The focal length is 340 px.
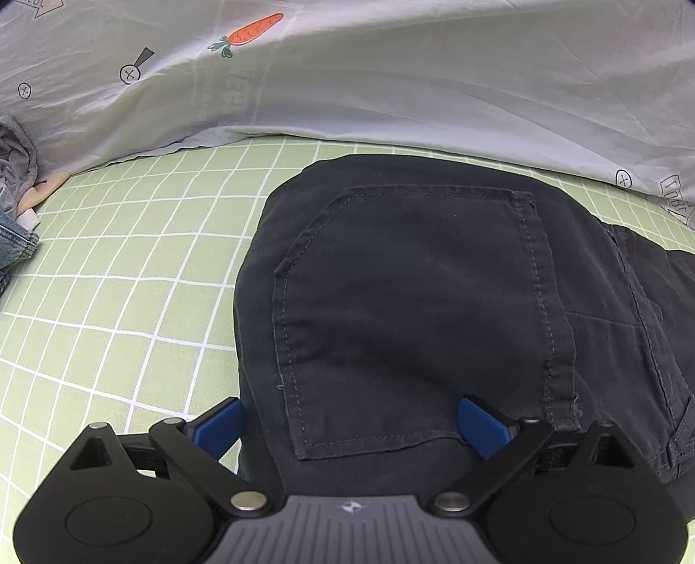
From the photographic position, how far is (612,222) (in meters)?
0.294

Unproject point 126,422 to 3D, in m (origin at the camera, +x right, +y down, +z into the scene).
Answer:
(-0.136, 0.081, 0.166)

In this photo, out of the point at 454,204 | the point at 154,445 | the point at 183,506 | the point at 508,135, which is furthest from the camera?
the point at 508,135

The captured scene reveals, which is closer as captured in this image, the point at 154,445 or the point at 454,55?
the point at 154,445

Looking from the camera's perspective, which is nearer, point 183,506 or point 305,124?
point 183,506

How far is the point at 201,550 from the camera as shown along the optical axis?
0.040 metres

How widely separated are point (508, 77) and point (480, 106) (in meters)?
0.048

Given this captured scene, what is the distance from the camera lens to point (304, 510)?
2.12 inches

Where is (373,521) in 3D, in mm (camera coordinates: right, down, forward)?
(5, 43, 51)

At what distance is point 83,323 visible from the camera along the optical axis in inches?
8.21

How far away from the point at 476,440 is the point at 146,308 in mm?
223

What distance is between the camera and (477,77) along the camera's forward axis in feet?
0.973

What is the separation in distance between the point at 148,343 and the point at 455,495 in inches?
8.26

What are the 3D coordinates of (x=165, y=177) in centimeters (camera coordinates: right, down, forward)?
(-19.0, -11.4, 31.6)

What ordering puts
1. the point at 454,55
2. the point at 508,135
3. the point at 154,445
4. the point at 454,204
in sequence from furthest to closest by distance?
the point at 508,135
the point at 454,55
the point at 454,204
the point at 154,445

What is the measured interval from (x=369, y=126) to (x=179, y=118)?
8.47 inches

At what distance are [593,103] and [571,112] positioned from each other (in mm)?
33

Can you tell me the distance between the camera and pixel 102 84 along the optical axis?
0.272 meters

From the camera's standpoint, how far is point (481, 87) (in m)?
0.304

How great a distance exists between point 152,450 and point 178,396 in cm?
11.4

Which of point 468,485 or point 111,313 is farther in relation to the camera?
point 111,313

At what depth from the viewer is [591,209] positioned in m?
0.303

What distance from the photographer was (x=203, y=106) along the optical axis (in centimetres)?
32.6
